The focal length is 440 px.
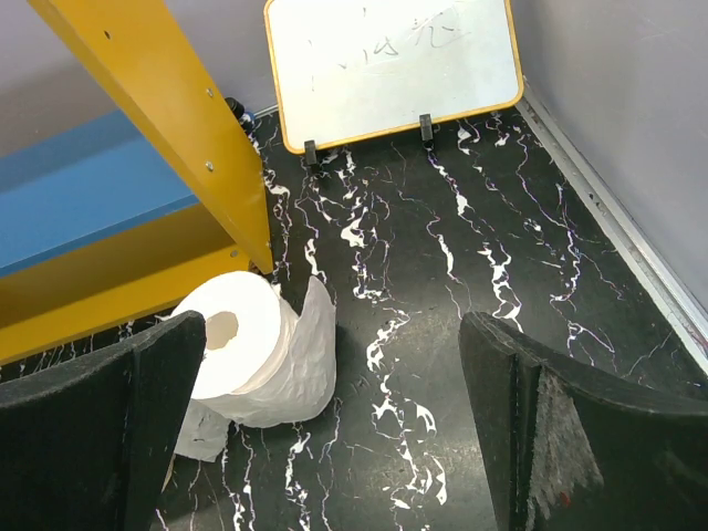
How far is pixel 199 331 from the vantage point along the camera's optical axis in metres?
0.14

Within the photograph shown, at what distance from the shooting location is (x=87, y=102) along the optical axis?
2.081 feet

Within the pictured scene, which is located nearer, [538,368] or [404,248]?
[538,368]

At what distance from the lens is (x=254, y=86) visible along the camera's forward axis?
2.178 ft

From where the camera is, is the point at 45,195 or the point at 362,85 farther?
the point at 362,85

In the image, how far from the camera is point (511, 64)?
497 millimetres

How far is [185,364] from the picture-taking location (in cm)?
13.1

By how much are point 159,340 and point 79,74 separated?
66.5 cm

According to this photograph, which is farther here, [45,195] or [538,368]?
[45,195]

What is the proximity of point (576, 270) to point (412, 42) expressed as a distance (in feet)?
1.08

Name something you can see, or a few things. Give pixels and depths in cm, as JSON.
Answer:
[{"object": "trailing roll", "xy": [238, 343], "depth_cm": 34.1}]

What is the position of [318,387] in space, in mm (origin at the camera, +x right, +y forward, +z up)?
(-32, 374, -101)

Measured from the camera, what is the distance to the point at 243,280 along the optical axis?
0.37m

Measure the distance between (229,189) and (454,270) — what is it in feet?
0.80

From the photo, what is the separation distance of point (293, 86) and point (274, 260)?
228 mm

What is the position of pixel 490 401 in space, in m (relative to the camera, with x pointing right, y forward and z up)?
(0.037, 0.117, -0.036)

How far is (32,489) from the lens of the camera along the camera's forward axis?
2.67 inches

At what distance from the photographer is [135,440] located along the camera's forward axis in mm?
101
